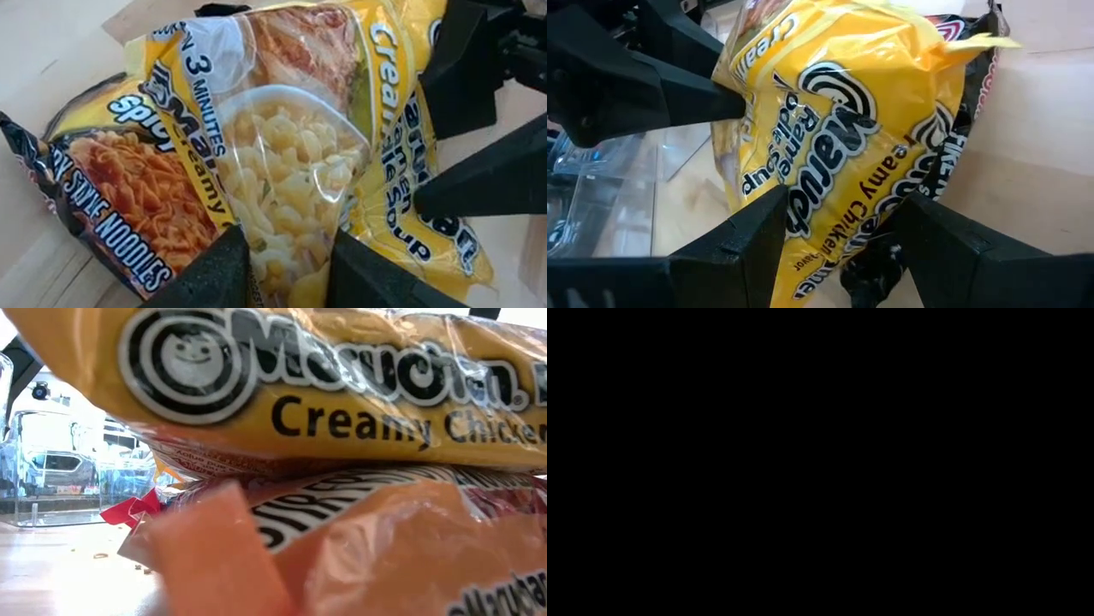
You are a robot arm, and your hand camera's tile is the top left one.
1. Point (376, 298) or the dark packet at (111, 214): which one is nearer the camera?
Point (376, 298).
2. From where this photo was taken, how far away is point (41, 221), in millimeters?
139 millimeters.
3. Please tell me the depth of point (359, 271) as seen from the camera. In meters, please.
0.078 meters.
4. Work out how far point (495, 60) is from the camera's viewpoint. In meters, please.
0.190 meters.
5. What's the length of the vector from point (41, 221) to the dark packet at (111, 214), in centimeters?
4.3 centimeters.
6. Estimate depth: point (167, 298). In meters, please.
0.065 meters.
